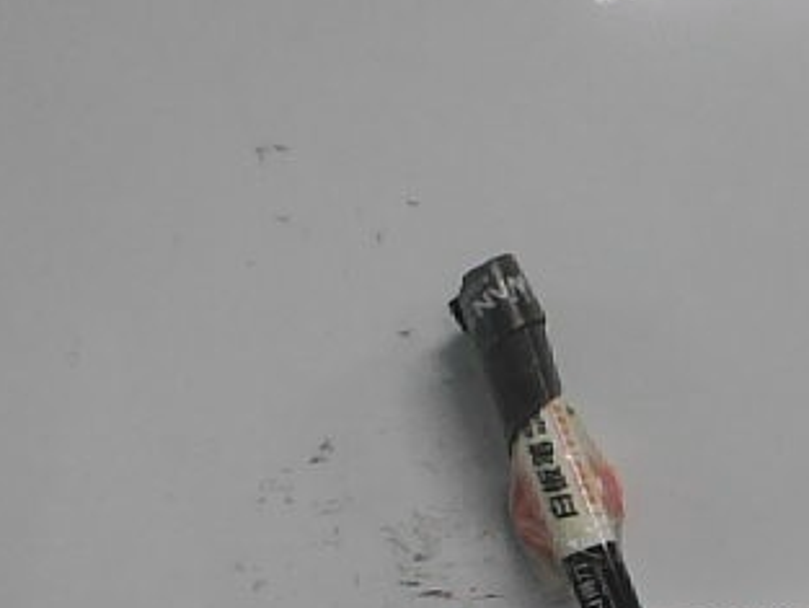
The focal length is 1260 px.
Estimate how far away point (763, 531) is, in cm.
33.9
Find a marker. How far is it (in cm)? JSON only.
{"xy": [564, 485], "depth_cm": 31.8}
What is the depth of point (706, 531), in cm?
33.9
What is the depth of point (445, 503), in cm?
34.5
